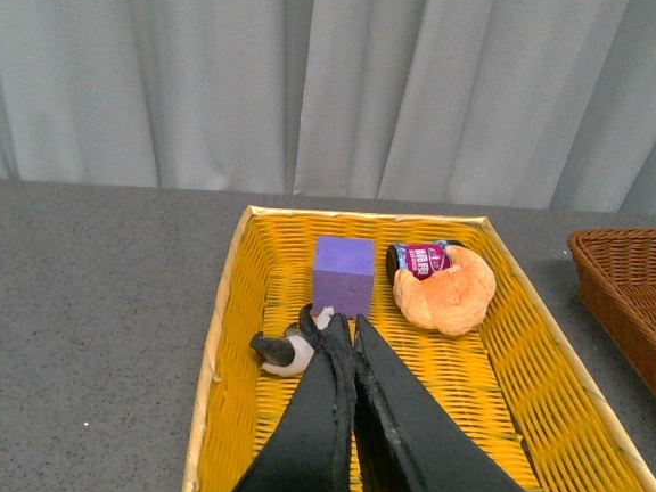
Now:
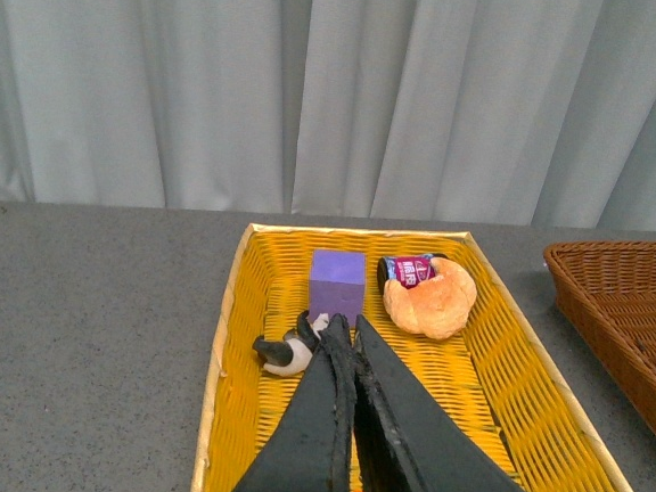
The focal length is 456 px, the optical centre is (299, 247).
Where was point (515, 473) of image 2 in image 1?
[538, 487]
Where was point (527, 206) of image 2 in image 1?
[546, 188]
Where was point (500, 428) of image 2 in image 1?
[522, 437]
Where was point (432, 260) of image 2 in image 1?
[446, 248]
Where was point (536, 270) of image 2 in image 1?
[556, 258]
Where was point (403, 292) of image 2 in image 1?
[416, 283]
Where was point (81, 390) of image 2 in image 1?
[62, 389]
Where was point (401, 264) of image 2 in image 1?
[413, 252]
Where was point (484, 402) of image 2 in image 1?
[503, 406]
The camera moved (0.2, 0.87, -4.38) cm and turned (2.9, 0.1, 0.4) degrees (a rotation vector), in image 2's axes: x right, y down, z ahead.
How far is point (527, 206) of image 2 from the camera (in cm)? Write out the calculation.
In image 1: (546, 188)
Lens distortion: small
Without the rotation = (546, 188) rotated by (-2.9, -0.1, -0.4) degrees = (543, 210)
Shift in x = 543 − 527 = 16 px
Pixels from centre = 543 − 299 = 244 px
Depth = (focal length × move right − pixels from centre × move ahead) / shift = (456 × 0.2 − 244 × (-4.38)) / 16 = (91.2 − (-1068.72)) / 16 = 1159.92 / 16 = 72.5 cm
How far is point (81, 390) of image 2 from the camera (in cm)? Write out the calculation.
In image 1: (62, 389)
Lens distortion: small
Without the rotation = (62, 389) rotated by (-2.9, -0.1, -0.4) degrees = (58, 417)
Shift in y = 417 − 390 = 27 px
Pixels from centre = 417 − 247 = 170 px
Depth = (focal length × move down − pixels from centre × move ahead) / shift = (456 × 0.87 − 170 × (-4.38)) / 27 = (396.72 − (-744.6)) / 27 = 1141.32 / 27 = 42.3 cm
